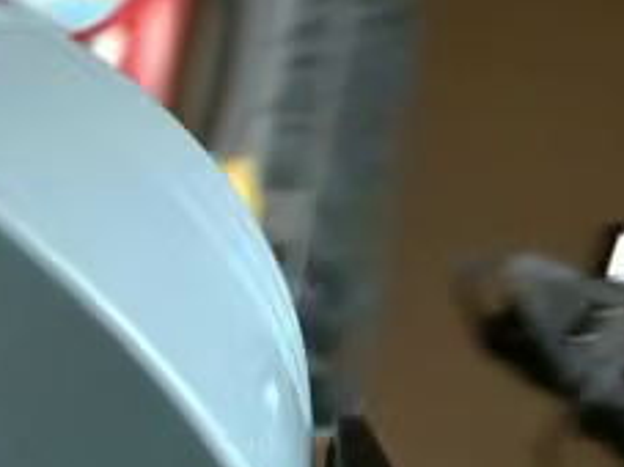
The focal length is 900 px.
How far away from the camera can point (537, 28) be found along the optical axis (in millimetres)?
1111

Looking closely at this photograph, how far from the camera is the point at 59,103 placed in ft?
0.280

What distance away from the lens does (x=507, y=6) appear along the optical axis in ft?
3.680

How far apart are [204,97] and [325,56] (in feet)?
0.294

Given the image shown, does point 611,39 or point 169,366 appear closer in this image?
point 169,366

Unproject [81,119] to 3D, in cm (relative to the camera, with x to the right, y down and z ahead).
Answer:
(-2.2, -1.1, 8.6)

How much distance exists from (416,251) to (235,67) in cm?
54.8

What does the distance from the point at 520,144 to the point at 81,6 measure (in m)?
0.773

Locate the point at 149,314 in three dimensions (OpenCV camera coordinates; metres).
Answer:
(-0.013, 0.006, 0.072)

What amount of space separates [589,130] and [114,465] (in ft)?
3.392

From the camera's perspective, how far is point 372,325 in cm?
109.3

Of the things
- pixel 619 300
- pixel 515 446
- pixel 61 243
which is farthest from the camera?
pixel 515 446

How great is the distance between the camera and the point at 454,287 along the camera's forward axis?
1.098 metres

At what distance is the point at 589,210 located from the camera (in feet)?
3.548

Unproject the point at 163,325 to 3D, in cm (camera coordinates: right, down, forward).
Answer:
(-1.2, 0.7, 7.2)

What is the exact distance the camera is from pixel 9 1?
1.260 ft

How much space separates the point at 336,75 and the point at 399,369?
56.6 cm

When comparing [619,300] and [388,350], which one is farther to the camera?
[388,350]

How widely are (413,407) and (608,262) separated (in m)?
0.520

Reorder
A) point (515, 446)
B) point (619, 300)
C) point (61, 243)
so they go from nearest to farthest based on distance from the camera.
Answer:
point (61, 243)
point (619, 300)
point (515, 446)

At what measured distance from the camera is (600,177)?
1084 mm

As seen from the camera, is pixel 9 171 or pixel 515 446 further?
pixel 515 446

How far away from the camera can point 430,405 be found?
1.088 metres
